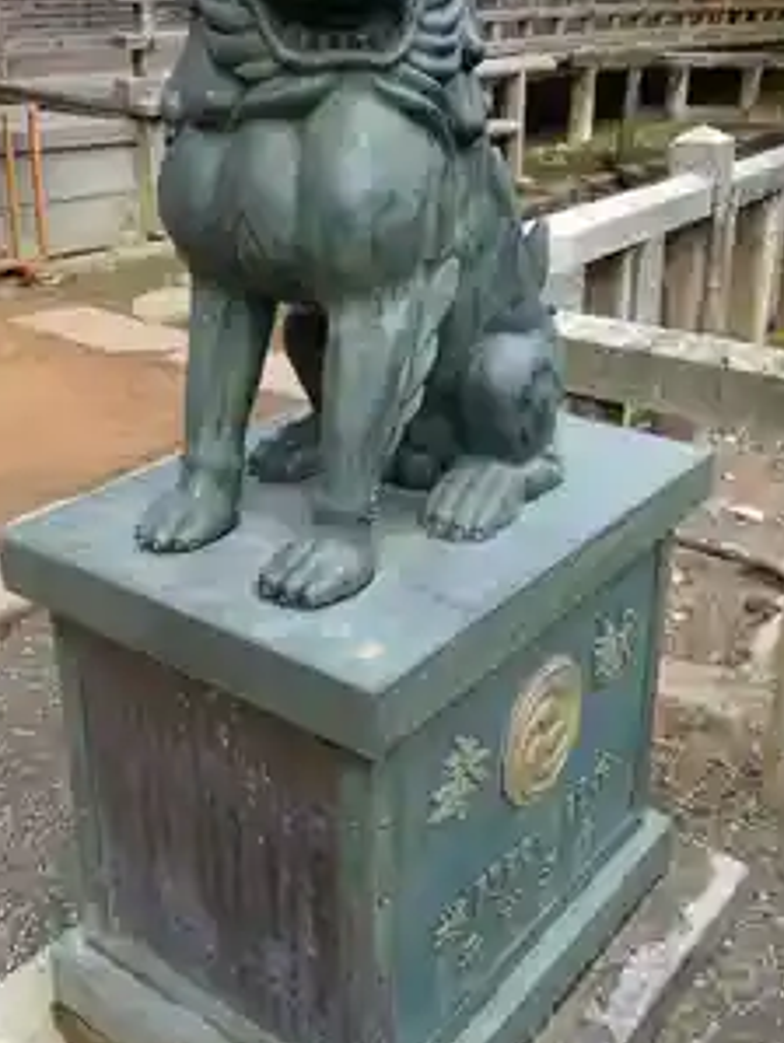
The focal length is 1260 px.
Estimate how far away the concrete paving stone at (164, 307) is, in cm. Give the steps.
Edge pixels: (131, 305), (189, 305)
Real span ~ 31.3 cm
Apparent span = 189 - 131 = 58 px
Depth = focal length * real span / apparent span = 1260 * 31.3 / 58 = 680.0 cm
